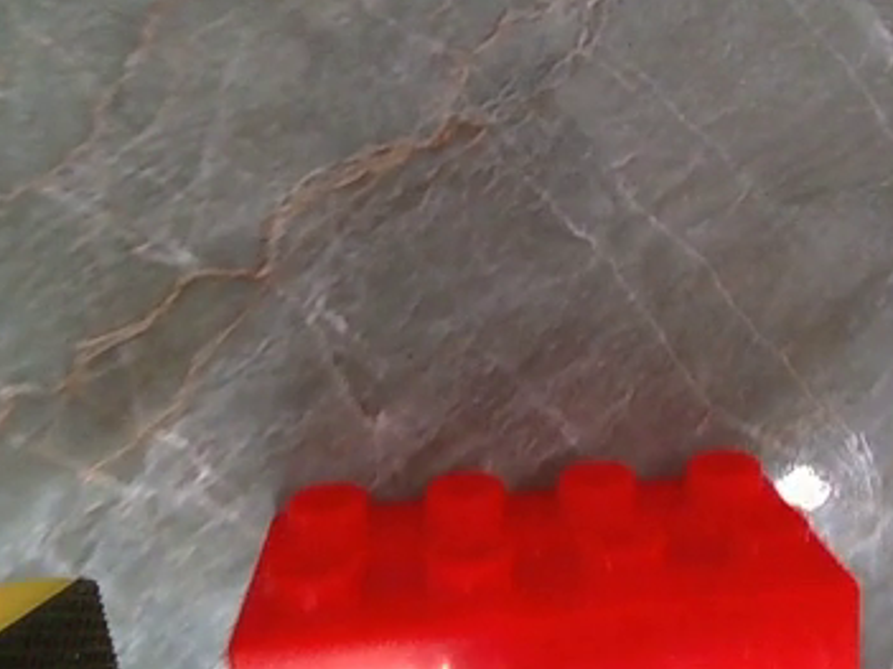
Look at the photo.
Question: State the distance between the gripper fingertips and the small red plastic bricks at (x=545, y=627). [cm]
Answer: 0.7

